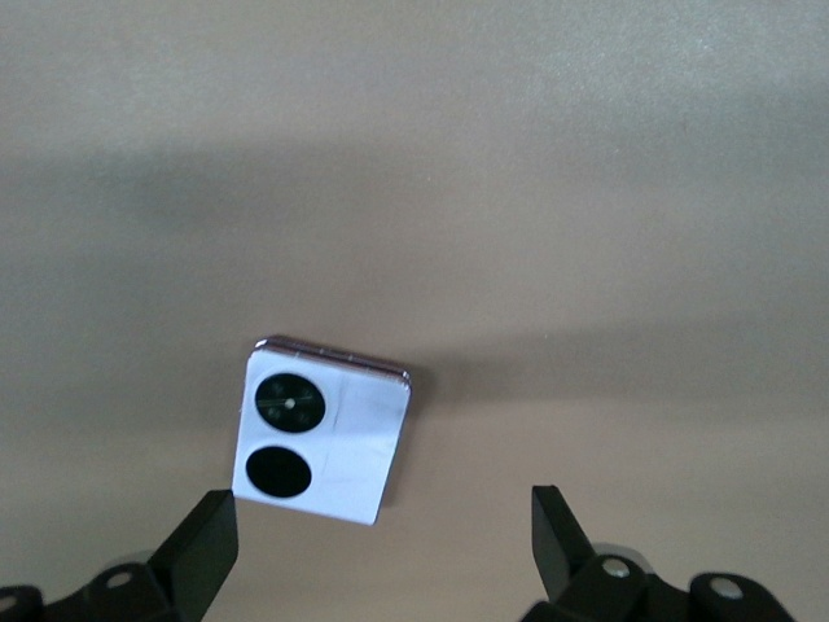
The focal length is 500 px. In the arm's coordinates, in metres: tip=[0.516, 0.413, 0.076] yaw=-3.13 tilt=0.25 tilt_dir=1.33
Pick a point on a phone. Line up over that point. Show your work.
Phone: pixel (324, 408)
Going straight down, the gripper lands at: (400, 399)
Gap right in the picture ≈ -0.034 m
Gap up in the picture ≈ -0.005 m
Picture right, in the arm's axes = (cos(yaw), sin(yaw)) = (cos(-3.13), sin(-3.13)) = (-1.000, -0.012)
Picture up, in the arm's axes = (-sin(yaw), cos(yaw)) = (0.012, -1.000)
Move = gap right * picture right + gap up * picture up = -0.034 * (-1.000, -0.012) + (-0.005) * (0.012, -1.000) = (0.034, 0.005) m
Target = tip + move = (0.516, 0.413) + (0.034, 0.005) = (0.550, 0.418) m
Length of the move = sqrt(0.034^2 + 0.005^2) = 0.034 m
Already lined up (within 0.02 m)? 0.034 >= 0.02, so no
